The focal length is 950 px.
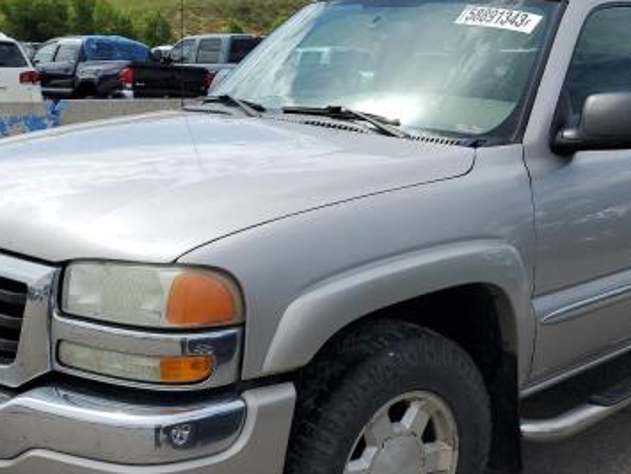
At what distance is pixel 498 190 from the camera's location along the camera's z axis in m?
2.89

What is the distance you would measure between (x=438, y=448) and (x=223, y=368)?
894mm

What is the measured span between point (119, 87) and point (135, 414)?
57.5ft

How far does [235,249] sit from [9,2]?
2428 inches

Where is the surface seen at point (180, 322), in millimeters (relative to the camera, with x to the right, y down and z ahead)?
(-309, 197, 2203)

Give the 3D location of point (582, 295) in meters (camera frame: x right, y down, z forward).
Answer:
(0.93, 0.20, 3.25)

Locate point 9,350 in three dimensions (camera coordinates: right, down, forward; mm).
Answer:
(-747, 280, 2381)

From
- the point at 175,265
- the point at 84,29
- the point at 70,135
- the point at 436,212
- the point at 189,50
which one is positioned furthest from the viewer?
the point at 84,29

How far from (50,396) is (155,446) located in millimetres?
301

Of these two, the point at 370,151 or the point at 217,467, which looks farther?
the point at 370,151

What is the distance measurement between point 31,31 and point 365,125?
59.7m

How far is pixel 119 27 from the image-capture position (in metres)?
62.6

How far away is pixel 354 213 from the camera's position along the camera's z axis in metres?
2.51

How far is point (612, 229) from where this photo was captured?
3.31 metres

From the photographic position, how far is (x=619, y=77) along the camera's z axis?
3596 millimetres

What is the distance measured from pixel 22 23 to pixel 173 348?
2388 inches

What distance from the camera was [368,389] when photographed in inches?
98.5

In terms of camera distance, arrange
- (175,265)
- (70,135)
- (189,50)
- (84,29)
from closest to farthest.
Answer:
1. (175,265)
2. (70,135)
3. (189,50)
4. (84,29)

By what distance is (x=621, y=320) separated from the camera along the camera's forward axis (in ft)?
11.5

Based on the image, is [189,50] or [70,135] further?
[189,50]

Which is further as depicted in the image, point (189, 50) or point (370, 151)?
point (189, 50)

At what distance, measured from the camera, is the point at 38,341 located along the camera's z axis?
2.31m

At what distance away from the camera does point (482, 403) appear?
2867 mm
